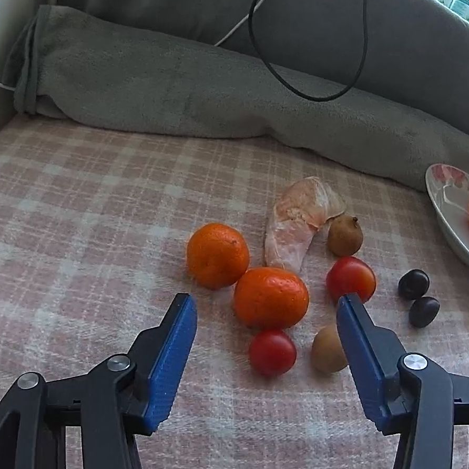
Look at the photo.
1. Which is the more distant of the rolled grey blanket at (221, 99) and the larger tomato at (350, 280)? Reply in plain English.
The rolled grey blanket lies farther out.
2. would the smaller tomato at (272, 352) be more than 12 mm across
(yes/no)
Yes
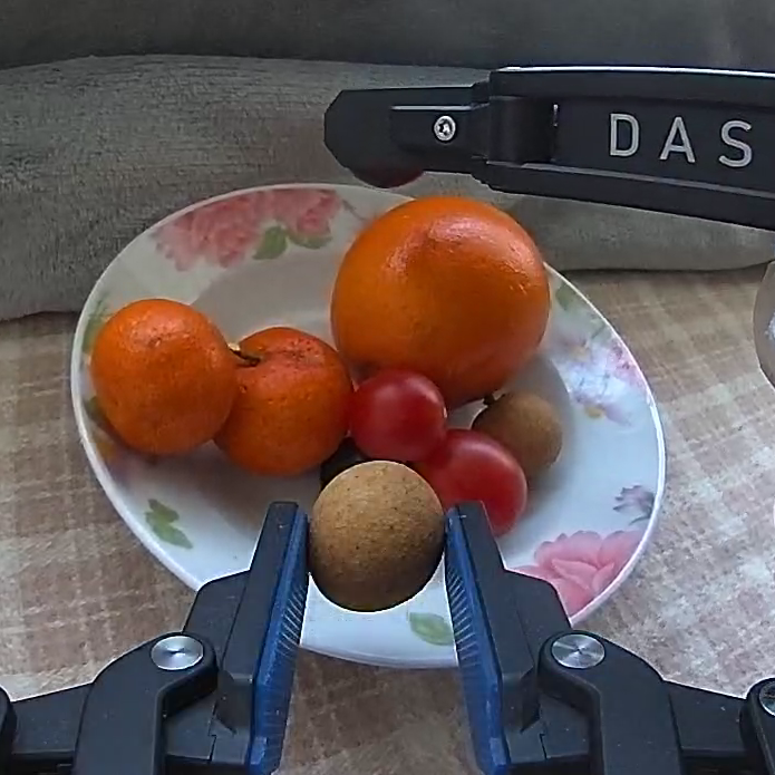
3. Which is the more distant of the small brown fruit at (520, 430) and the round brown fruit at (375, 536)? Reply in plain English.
The small brown fruit lies farther out.
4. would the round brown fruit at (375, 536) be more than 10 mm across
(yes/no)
Yes
